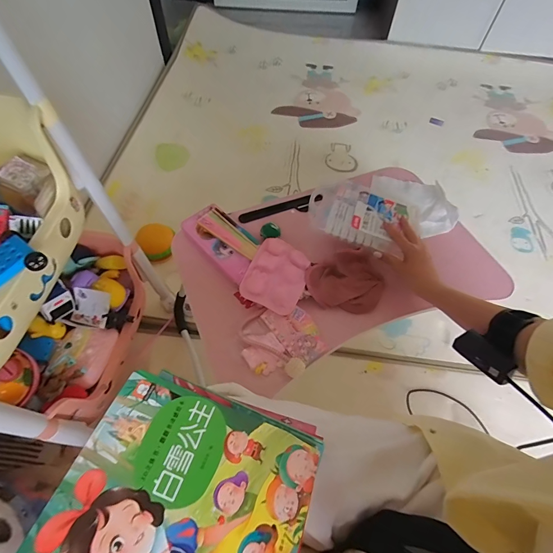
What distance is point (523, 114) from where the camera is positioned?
124.7cm

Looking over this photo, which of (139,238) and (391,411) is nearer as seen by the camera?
(391,411)

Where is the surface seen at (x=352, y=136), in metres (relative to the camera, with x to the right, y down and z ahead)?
(0.286, -0.531, 1.251)

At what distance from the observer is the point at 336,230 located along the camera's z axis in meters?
0.604

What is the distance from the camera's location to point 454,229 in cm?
67.6

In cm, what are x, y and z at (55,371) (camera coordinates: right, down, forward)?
(-38.7, 16.7, 57.7)

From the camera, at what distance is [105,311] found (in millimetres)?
631

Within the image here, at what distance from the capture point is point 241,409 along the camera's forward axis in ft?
1.080

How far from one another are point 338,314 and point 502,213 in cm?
80.0

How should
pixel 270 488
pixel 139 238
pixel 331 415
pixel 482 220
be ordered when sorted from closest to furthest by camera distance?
1. pixel 270 488
2. pixel 331 415
3. pixel 139 238
4. pixel 482 220

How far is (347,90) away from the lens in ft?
4.544

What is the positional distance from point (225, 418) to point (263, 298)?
0.269m

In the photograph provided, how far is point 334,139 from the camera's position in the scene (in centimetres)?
127.2

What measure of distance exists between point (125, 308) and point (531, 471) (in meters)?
0.729

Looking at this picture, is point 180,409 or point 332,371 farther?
point 332,371

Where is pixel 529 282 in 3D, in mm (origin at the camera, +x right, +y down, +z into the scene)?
(742, 17, 970)

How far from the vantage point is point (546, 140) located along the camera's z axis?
116.6cm

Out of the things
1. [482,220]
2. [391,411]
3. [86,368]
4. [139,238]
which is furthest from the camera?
[482,220]

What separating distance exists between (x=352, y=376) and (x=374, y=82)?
122.7 cm

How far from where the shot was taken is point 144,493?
10.58 inches

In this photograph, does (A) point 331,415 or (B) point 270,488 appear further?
(A) point 331,415

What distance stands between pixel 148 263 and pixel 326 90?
112.0cm

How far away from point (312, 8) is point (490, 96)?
1.048 meters
